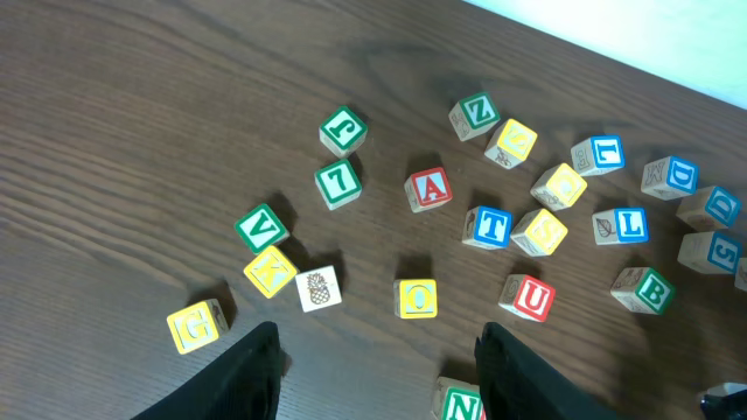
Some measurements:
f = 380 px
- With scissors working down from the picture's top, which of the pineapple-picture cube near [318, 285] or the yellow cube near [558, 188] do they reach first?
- the yellow cube
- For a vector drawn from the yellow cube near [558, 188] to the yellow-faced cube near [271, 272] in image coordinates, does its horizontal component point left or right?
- left
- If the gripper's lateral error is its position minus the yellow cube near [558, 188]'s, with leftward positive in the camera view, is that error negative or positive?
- positive
